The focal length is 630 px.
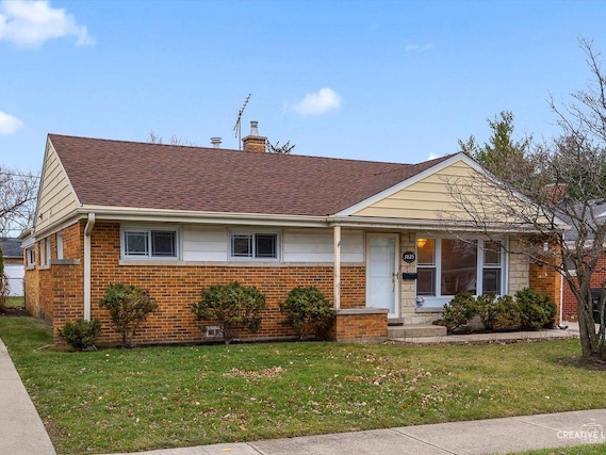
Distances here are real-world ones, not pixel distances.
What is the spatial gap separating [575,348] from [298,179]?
7396 mm

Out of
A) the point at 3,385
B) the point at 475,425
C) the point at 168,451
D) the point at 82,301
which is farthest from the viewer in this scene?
the point at 82,301

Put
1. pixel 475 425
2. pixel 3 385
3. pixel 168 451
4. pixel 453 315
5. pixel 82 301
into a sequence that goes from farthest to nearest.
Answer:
pixel 453 315
pixel 82 301
pixel 3 385
pixel 475 425
pixel 168 451

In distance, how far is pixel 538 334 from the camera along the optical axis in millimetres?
14668

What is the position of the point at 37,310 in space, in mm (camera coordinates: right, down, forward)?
(-7567, 2370, 18009)

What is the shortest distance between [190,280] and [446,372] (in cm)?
556

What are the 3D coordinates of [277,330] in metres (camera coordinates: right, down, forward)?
(-0.55, 2.21, 13.53)

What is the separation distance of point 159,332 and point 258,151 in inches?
292

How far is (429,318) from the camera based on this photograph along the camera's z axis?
14.8m

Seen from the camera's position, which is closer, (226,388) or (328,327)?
(226,388)

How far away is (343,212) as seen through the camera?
1337cm

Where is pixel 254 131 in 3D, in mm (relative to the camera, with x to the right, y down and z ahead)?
(-1511, -2955, 19518)

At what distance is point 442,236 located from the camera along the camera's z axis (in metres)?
15.0

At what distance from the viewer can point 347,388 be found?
8.34 metres

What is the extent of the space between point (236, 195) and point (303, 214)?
156 cm

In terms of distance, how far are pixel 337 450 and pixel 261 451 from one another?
2.33 feet

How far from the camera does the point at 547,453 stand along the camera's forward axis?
5.86 m

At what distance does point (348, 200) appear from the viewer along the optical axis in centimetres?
1429

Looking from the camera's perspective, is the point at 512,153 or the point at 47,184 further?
the point at 47,184

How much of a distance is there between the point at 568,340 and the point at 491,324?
165 cm

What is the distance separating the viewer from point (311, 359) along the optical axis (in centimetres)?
1063

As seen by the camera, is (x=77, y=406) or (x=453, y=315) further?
(x=453, y=315)

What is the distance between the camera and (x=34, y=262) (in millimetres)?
19517
